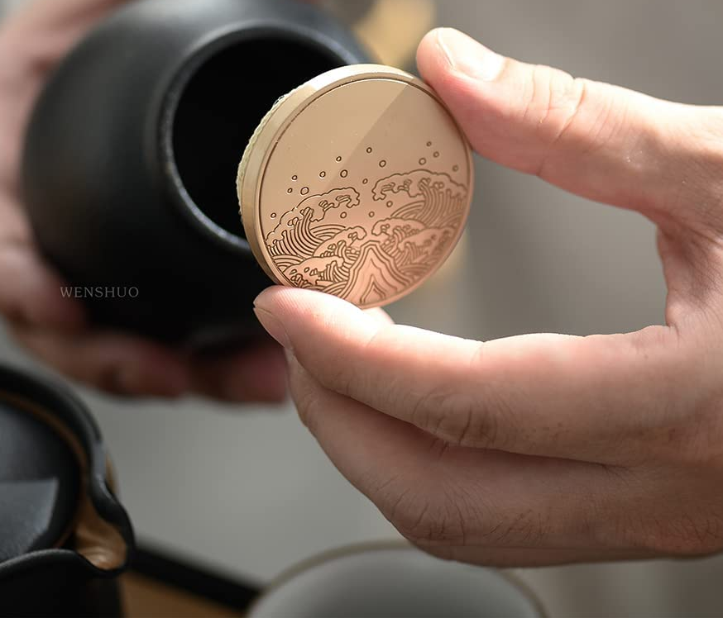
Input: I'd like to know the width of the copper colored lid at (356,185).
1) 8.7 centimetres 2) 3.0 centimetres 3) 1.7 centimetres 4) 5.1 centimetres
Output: 4
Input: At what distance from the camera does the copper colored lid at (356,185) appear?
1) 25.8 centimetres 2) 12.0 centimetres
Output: 1
